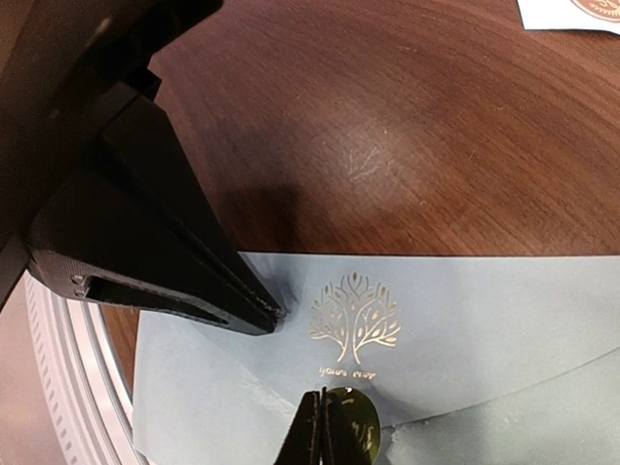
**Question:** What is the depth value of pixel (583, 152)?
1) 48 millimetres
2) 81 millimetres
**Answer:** 2

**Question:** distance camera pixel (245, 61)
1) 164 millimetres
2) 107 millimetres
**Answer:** 1

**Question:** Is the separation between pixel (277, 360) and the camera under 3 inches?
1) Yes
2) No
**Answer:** 2

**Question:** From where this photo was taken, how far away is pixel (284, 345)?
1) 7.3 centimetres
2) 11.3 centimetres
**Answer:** 2

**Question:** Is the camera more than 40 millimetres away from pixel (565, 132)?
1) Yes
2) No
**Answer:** 1

